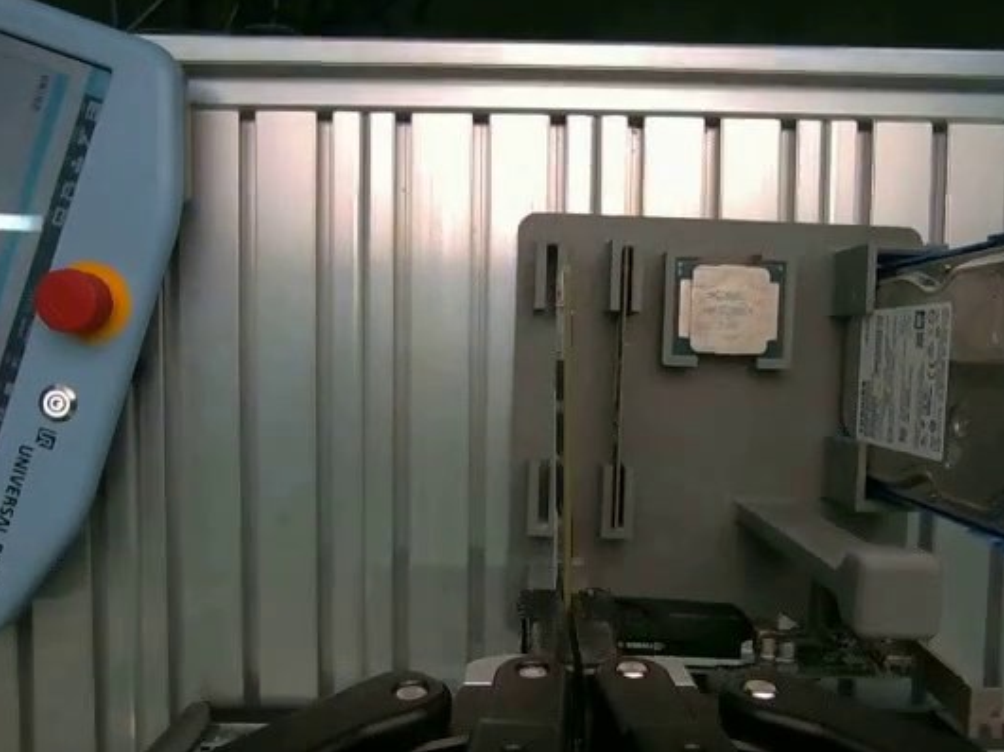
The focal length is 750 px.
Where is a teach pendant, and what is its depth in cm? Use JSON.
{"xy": [23, 303], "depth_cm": 34.8}
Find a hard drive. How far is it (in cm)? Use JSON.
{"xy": [959, 393], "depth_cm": 27.7}
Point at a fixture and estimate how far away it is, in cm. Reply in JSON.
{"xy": [704, 469], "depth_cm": 38.2}
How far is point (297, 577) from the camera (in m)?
0.389
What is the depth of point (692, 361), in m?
0.369
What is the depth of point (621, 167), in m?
0.384
